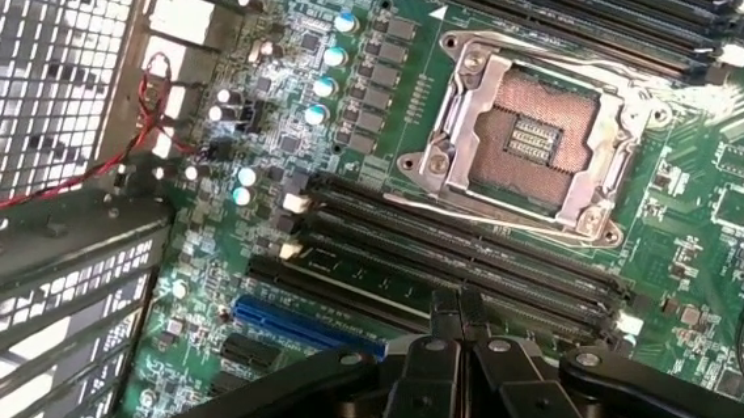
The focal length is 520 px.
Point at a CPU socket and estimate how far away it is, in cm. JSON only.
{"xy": [533, 142], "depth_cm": 22.2}
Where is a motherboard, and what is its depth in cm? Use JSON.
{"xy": [473, 89], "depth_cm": 21.5}
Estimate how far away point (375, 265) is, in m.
0.228
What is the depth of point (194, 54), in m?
0.212
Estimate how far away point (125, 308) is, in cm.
22.7
